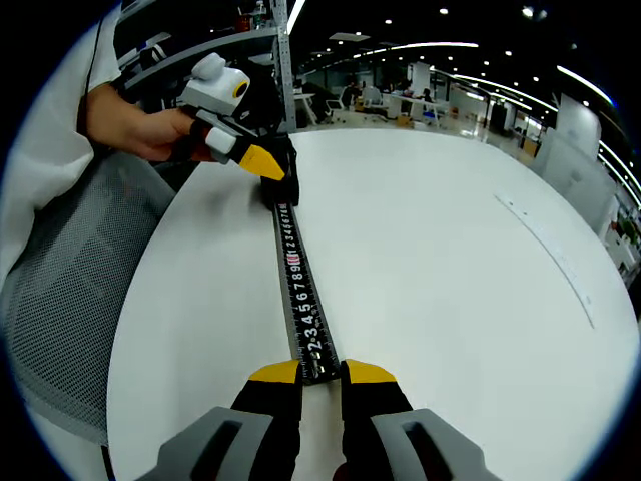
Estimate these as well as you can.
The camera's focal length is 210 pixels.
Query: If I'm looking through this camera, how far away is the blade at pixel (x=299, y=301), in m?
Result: approximately 0.151 metres
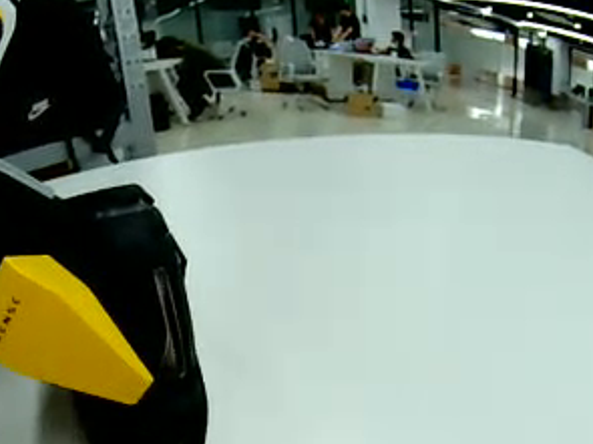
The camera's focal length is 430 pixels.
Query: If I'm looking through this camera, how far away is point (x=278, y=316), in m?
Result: approximately 0.227 metres
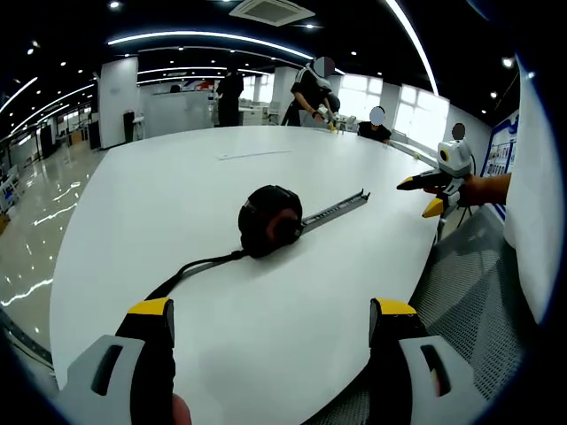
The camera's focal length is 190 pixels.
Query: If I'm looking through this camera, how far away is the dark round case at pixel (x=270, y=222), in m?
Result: approximately 0.215 metres
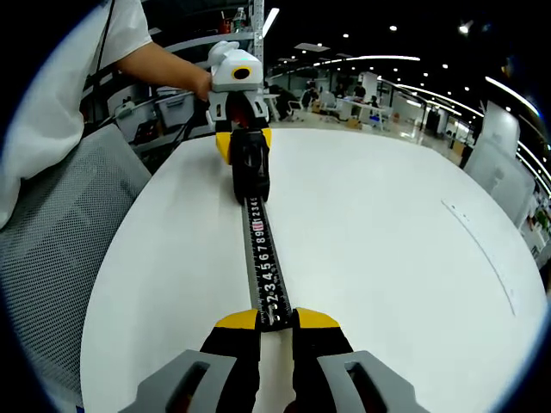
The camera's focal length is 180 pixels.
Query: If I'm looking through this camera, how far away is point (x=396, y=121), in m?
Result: approximately 4.001 metres
